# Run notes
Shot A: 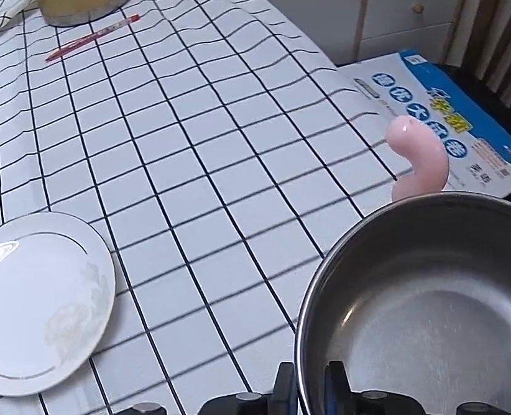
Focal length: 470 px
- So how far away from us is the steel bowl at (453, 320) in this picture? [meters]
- 0.171 metres
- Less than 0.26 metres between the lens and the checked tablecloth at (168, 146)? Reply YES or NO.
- NO
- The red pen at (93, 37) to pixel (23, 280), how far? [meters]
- 0.354 metres
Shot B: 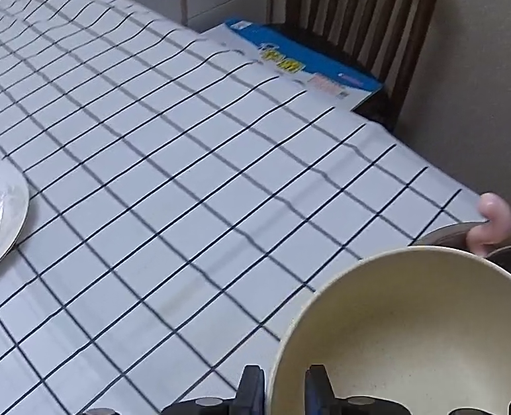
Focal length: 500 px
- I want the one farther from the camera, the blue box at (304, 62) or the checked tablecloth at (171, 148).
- the blue box
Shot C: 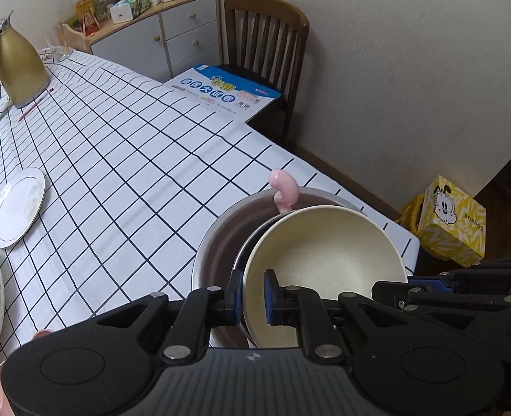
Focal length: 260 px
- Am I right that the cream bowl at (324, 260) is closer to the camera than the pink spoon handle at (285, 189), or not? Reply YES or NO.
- YES
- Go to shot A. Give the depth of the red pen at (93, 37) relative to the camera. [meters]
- 0.563 metres
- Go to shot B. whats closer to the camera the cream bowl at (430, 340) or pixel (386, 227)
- the cream bowl at (430, 340)
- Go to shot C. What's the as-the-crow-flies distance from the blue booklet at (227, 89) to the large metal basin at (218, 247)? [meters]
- 0.837 metres
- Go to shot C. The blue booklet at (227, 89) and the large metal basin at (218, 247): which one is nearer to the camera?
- the large metal basin
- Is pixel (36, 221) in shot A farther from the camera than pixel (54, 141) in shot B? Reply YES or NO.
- NO
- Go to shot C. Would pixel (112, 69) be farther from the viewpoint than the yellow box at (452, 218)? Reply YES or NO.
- NO
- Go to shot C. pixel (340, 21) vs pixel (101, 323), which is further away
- pixel (340, 21)
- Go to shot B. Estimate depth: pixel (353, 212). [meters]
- 0.423 metres
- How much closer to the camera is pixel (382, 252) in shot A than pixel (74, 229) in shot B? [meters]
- 0.235 metres
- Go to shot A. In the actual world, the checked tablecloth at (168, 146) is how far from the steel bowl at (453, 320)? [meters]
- 0.330 metres
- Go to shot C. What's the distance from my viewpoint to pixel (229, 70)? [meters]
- 1.014 metres
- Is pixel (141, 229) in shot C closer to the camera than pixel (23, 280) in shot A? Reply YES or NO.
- YES
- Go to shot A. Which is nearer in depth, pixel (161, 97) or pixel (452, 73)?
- pixel (161, 97)
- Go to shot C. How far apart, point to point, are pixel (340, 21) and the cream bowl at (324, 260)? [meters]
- 0.864 metres
